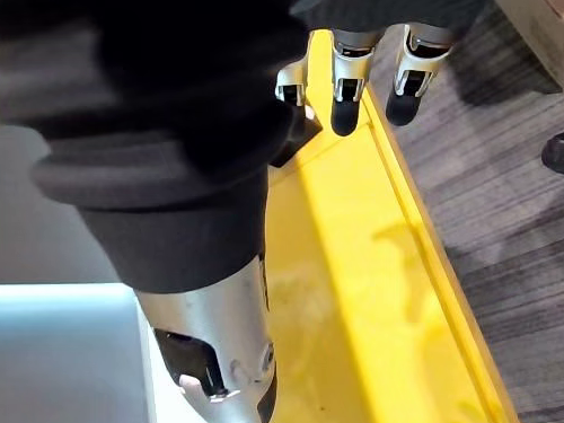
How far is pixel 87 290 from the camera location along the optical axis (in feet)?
2.746

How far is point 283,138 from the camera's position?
60mm

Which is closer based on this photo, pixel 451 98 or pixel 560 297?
pixel 560 297

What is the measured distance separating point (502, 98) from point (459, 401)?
0.490 meters

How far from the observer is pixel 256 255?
6.4 cm

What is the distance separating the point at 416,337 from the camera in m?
0.372

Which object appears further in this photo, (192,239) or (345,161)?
(345,161)

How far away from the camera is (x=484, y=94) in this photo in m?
0.588

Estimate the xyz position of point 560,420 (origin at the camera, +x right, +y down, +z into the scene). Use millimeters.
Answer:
(393, 295, 462)

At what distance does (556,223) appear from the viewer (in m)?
0.496

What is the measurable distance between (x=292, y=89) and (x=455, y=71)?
609 mm

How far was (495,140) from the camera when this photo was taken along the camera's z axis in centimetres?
56.5

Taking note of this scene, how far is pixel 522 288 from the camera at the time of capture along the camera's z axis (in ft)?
1.681

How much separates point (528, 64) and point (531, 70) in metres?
0.012

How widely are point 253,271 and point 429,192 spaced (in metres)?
0.629

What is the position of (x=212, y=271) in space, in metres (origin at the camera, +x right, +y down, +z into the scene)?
(-0.011, 0.010, 0.058)

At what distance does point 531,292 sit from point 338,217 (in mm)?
329

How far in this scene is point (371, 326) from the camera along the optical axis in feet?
1.324

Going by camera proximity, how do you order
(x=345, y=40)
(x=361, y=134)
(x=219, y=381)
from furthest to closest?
(x=361, y=134), (x=345, y=40), (x=219, y=381)

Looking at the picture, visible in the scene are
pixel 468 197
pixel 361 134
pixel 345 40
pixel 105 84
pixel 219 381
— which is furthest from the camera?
pixel 468 197

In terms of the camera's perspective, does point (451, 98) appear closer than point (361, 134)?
No

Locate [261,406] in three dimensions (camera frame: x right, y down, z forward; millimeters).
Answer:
(-4, 43, 76)

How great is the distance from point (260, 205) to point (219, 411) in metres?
0.042
